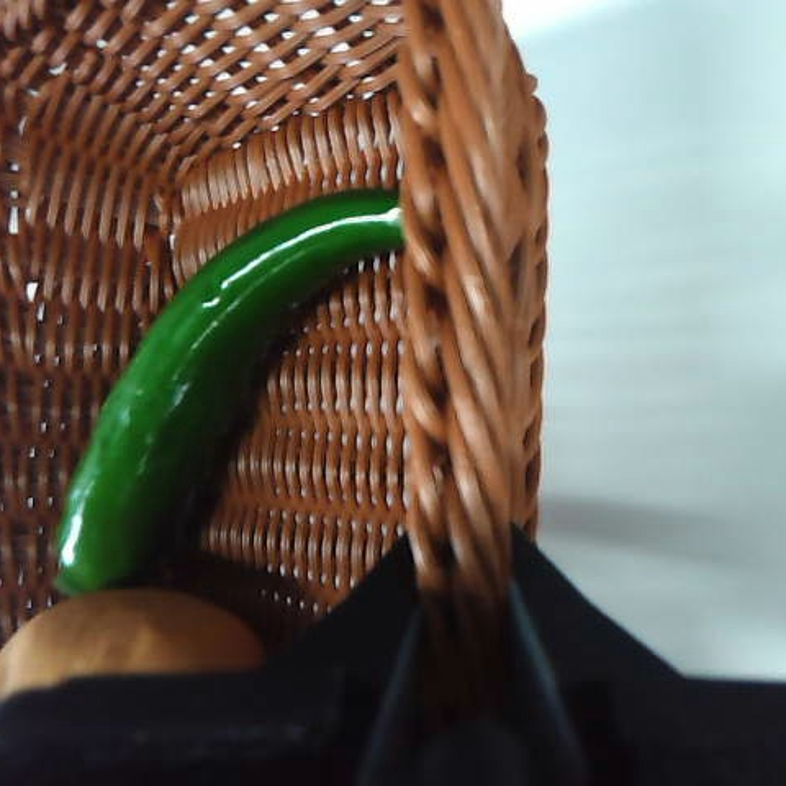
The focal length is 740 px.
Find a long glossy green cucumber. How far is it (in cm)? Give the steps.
Location: (207, 395)
Opposite edges: (63, 593), (339, 193)
Apparent span = √((339 − 63)² + (593 − 193)²) = 486 px
True span ≈ 12.6 cm
Depth = focal length × true span ÷ apparent span = 740 × 12.6 ÷ 486 = 19.2 cm
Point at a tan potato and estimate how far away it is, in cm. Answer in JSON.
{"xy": [108, 647], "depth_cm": 16.8}
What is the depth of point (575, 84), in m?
0.27
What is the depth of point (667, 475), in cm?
21.9
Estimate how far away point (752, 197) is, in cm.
22.3
